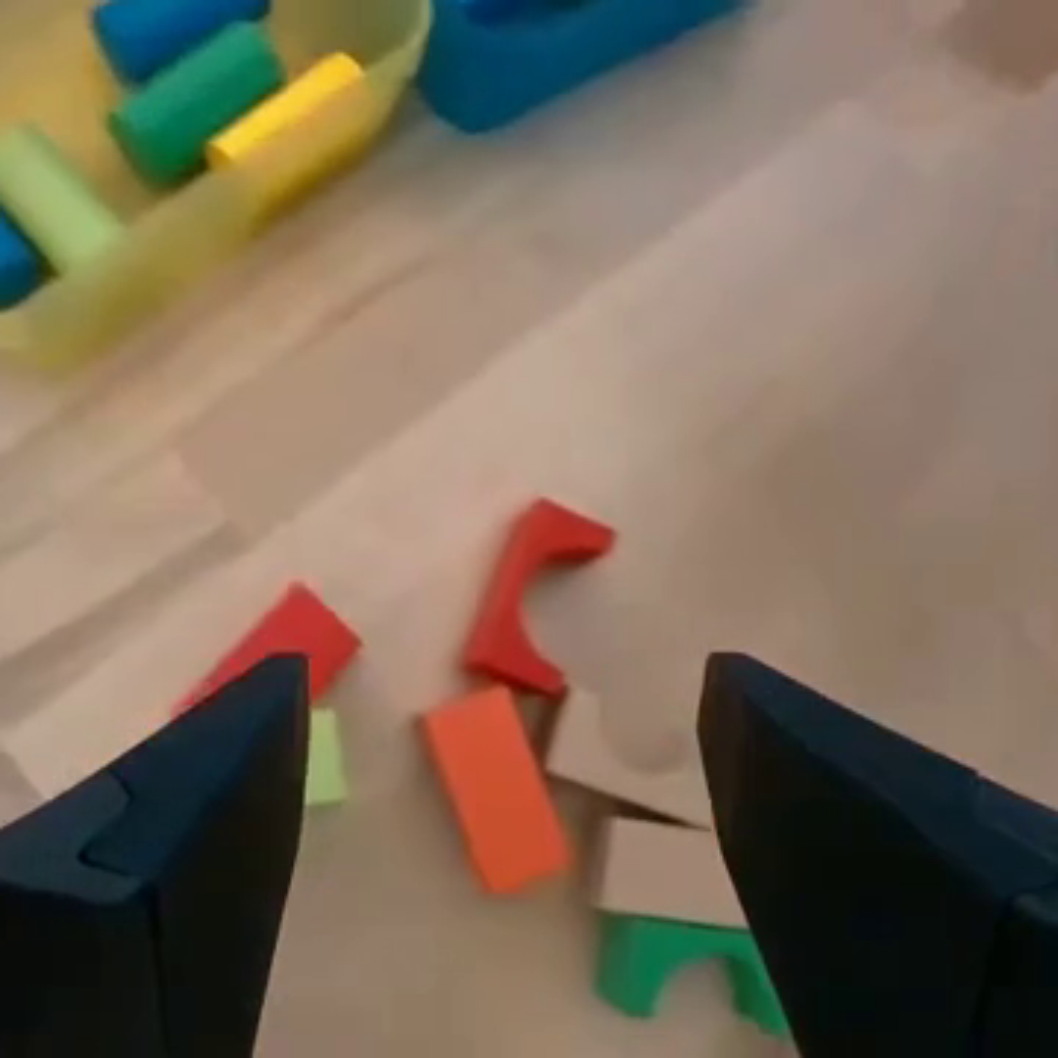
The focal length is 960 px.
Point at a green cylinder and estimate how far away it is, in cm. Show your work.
Position in the image: (201, 92)
Opposite edges: (173, 66), (222, 128)
Size in the image = sqrt((222 - 173)**2 + (128 - 66)**2) = 79 px
Physical size ~ 2.6 cm
Distance = focal length * physical size / size in the image = 960 * 2.6 / 79 = 31.6 cm
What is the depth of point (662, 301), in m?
0.374
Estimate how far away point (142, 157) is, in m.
0.335
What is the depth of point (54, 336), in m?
0.319
